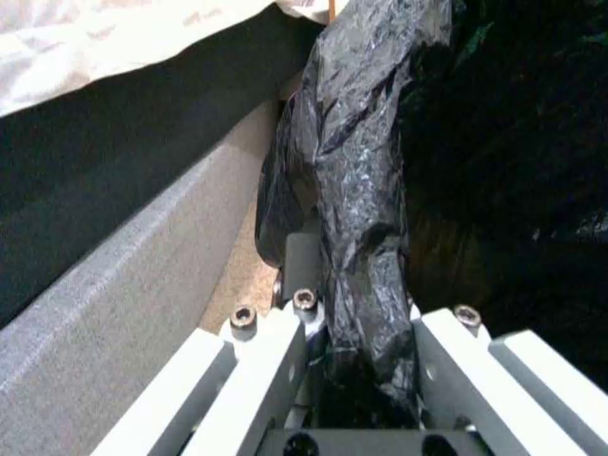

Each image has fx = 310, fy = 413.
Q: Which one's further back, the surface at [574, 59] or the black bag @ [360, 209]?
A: The surface at [574, 59]
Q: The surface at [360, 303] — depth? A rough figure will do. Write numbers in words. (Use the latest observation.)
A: Eighty-eight millimetres
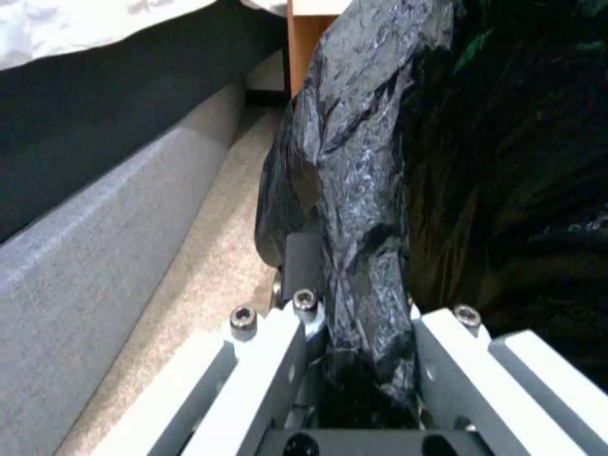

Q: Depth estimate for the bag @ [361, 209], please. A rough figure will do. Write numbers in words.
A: Ninety-three millimetres
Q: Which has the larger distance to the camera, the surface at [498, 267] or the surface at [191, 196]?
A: The surface at [191, 196]
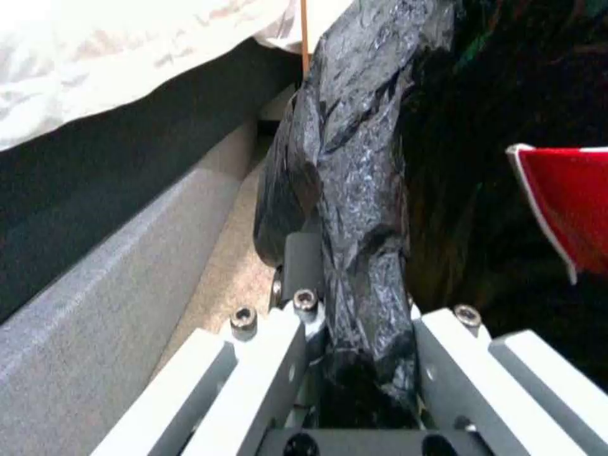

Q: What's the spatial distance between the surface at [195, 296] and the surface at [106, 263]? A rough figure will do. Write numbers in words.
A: Two hundred nine millimetres
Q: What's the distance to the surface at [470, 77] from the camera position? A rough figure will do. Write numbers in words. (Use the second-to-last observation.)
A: One hundred forty millimetres
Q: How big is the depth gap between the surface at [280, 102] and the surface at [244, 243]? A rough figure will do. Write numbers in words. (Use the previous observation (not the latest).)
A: Five hundred fifteen millimetres
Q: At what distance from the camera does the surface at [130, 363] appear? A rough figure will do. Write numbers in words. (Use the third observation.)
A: Four hundred six millimetres
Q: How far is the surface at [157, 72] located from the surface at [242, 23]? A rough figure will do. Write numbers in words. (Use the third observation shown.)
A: One hundred eighty-nine millimetres
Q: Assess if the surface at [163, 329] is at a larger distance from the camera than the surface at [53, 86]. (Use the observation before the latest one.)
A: Yes
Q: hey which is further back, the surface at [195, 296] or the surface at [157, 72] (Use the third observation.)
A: The surface at [195, 296]
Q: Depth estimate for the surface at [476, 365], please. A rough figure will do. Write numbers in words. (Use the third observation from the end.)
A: Seventy-one millimetres
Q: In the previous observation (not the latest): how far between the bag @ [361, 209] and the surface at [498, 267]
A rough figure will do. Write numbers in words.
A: One hundred seventy-three millimetres
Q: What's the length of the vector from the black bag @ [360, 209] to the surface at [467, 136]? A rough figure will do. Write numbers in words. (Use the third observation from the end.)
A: One hundred five millimetres
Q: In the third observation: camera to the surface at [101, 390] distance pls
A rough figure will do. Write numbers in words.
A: Three hundred sixty-two millimetres
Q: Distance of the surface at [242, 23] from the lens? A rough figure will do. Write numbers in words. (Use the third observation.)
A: Five hundred six millimetres
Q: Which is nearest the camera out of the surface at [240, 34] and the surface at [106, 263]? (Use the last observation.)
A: The surface at [106, 263]
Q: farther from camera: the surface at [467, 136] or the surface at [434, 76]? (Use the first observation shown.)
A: The surface at [467, 136]
